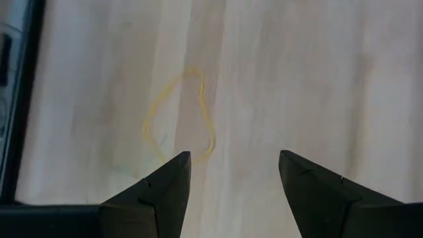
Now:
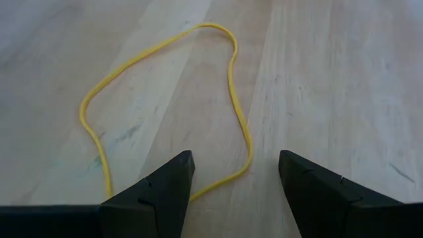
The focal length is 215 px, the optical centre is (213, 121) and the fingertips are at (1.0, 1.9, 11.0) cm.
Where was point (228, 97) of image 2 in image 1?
[202, 113]
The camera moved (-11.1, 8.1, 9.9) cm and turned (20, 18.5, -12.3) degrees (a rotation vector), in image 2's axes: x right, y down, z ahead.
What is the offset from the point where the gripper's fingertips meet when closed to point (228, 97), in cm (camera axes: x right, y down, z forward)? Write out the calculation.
Match in image 1: (202, 113)
Lens distortion: small
Without the rotation = (202, 113) rotated by (-20, -18.5, 12.3) degrees = (119, 182)
Parallax in x = 119 - 228 = -109 px
Pixels from centre = 119 - 213 = -94 px
Depth = (focal length * move right - pixels from centre * move ahead) / parallax = (215 * (-11.1) - (-94) * 9.9) / (-109) = (-2386.5 - (-930.6)) / (-109) = -1455.9 / (-109) = 13.4 cm
Right of the camera = (x - centre x) * depth / focal length = (228 - 213) * 13.4 / 215 = 0.9 cm
Down from the camera = (y - centre y) * depth / focal length = (97 - 121) * 13.4 / 215 = -1.5 cm
From the fingertips = (right, down, depth) - fingertips = (0.9, -1.5, 13.4) - (1.0, 1.9, 11.0) = (-0.1, -3.4, 2.4) cm
Would the fingertips close on that exact spot? no
